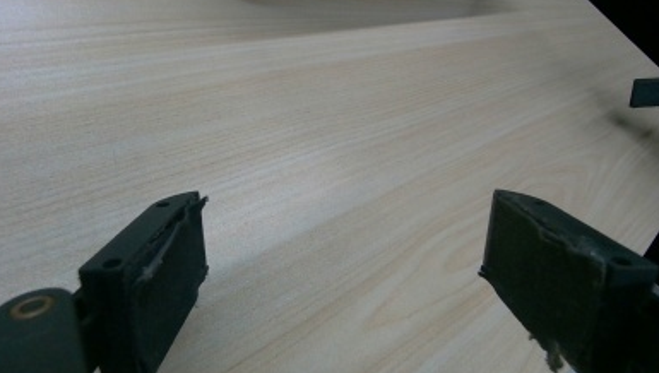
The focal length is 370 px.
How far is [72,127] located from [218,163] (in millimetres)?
53

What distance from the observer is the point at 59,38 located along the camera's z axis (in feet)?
0.475

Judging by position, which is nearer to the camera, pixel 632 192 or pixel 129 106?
pixel 129 106

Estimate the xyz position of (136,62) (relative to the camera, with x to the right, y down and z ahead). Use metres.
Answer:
(-0.083, -0.053, 0.155)

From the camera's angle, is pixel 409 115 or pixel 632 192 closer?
pixel 409 115

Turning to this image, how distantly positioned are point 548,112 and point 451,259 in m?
0.193

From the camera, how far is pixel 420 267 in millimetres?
166

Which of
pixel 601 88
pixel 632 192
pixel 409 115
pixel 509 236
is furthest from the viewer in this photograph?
pixel 601 88

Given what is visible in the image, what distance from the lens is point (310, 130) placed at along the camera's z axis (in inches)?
7.03

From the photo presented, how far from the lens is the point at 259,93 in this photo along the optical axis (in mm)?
176

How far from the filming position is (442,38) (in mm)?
283

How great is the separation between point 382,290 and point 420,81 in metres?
0.146

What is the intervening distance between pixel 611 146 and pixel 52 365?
1.264ft

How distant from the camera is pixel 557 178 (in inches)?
9.93

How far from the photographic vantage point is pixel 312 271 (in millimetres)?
143

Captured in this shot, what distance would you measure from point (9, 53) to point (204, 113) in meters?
0.072

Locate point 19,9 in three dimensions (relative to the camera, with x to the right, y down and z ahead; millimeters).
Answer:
(-125, -71, 143)

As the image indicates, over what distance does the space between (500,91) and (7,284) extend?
11.75 inches

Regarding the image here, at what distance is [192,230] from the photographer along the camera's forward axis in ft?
0.286

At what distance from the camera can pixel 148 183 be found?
0.132m

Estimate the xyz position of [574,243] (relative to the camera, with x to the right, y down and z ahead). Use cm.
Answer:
(4.5, 1.1, 7.0)

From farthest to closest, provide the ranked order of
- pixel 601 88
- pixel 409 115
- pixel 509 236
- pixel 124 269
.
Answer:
pixel 601 88 → pixel 409 115 → pixel 509 236 → pixel 124 269
